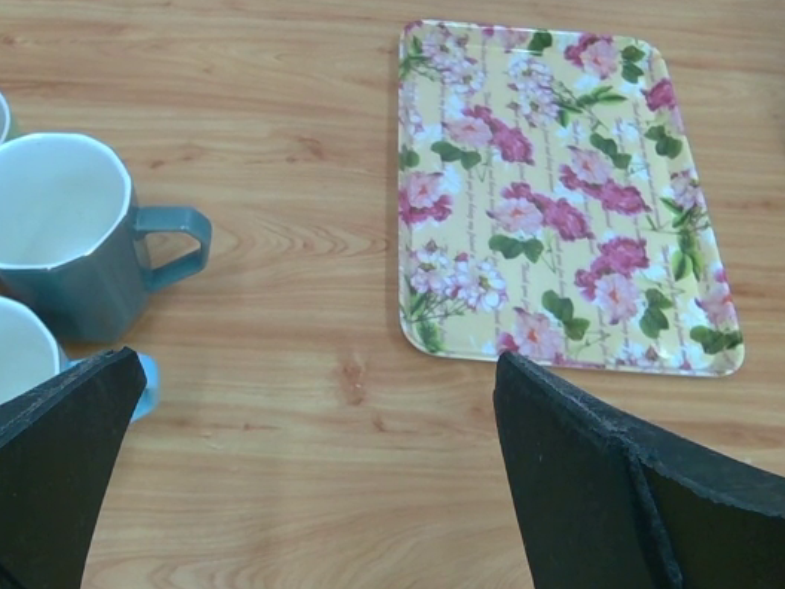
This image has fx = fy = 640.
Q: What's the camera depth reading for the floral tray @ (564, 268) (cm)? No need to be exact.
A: 43 centimetres.
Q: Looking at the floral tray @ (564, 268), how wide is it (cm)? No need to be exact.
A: 21 centimetres.
